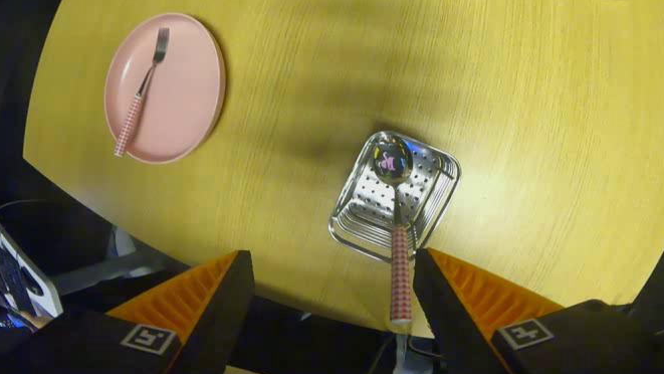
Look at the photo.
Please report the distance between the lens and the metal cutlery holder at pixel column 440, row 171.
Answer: around 31.5 centimetres
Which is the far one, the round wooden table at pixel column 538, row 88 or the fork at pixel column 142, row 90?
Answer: the fork
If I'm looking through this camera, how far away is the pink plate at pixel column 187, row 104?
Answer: around 36.4 centimetres
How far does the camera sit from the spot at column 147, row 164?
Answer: around 40.0 centimetres
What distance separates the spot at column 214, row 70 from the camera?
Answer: around 34.5 centimetres
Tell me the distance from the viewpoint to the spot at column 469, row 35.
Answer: around 28.2 centimetres
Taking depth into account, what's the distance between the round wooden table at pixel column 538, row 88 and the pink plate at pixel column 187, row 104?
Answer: around 40.1 centimetres
